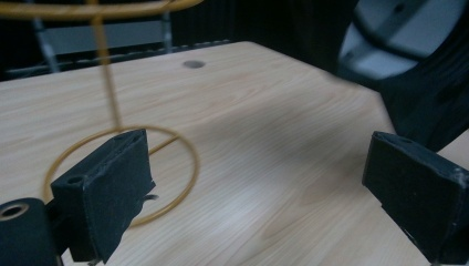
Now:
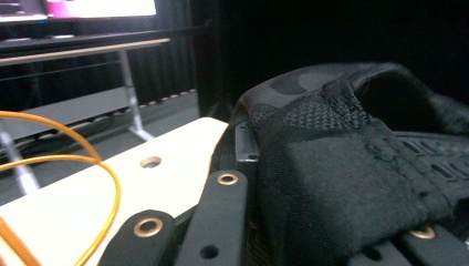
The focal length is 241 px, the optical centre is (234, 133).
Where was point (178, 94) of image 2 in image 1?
[211, 42]
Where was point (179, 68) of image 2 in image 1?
[216, 14]
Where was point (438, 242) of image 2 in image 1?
on the gripper
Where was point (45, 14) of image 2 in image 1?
out of view
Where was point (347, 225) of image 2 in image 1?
out of view
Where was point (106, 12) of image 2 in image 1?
out of view
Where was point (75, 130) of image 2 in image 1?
[109, 59]
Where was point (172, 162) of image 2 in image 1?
[214, 67]
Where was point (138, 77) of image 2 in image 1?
[175, 16]
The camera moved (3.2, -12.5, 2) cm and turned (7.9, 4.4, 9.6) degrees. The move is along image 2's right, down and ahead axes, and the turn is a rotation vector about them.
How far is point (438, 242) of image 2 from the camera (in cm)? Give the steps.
In image 1: it moves with the camera, so can't triangulate
Depth by eye: about 5.4 cm
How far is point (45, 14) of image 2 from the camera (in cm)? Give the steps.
In image 1: out of view, so can't triangulate
Depth by eye: about 128.9 cm
